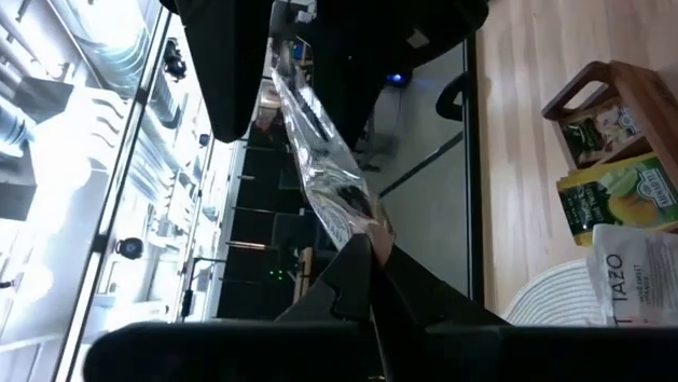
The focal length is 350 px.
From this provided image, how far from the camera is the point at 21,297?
7.893ft

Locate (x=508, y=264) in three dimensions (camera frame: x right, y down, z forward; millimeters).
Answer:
(234, 102, 478)

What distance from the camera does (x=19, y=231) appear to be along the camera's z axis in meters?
2.349

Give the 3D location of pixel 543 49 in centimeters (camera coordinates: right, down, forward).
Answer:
(28.0, -19.4, 47.1)

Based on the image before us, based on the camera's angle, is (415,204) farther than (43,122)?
Yes

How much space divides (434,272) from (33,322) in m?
2.884

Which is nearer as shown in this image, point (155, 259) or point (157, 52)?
point (157, 52)

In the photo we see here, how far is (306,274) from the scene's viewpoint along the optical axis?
3070mm

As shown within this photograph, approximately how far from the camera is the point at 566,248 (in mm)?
387

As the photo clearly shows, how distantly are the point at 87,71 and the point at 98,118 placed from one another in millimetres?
719

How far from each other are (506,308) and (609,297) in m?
0.260

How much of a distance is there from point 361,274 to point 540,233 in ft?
1.411

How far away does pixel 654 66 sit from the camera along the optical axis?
319 millimetres

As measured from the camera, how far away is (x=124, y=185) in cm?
285.7

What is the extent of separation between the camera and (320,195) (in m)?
0.112

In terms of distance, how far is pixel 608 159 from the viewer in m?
0.298

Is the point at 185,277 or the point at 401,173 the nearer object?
the point at 401,173

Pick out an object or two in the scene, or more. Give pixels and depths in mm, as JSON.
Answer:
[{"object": "silvery sachet", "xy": [326, 179], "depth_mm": 112}]
